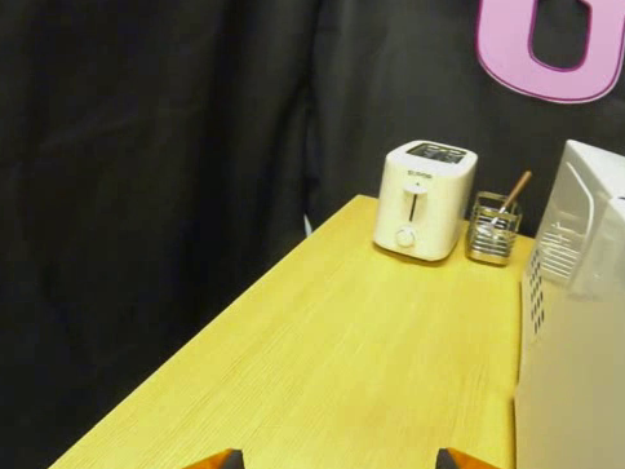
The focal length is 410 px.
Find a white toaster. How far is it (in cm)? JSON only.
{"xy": [424, 199], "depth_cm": 56.7}
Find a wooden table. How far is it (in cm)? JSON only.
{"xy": [358, 388], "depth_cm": 38.5}
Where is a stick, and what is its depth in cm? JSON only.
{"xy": [515, 191], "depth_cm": 68.9}
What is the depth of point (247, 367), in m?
0.387
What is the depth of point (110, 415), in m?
0.303
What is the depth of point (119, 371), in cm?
56.0
